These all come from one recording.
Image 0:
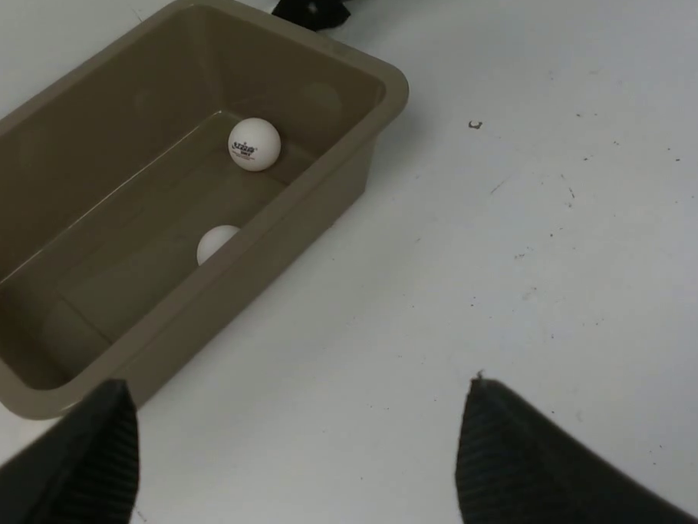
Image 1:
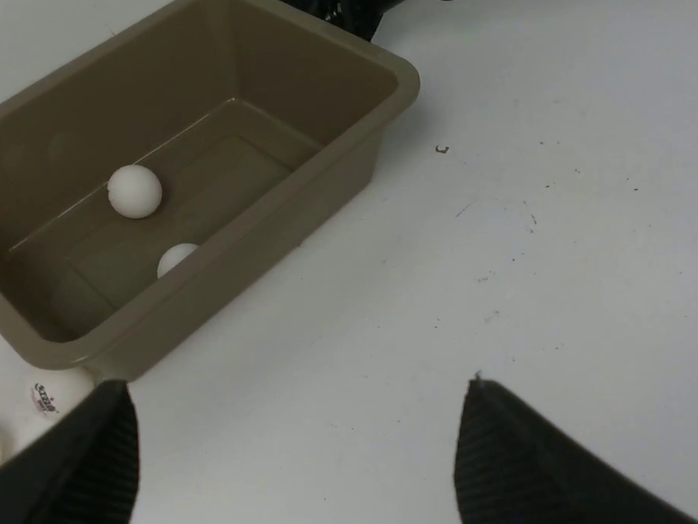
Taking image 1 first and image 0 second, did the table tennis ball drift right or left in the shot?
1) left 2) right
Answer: 2
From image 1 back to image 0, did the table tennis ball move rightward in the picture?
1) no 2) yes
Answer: 2
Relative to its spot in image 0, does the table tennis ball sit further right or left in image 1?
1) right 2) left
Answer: 2
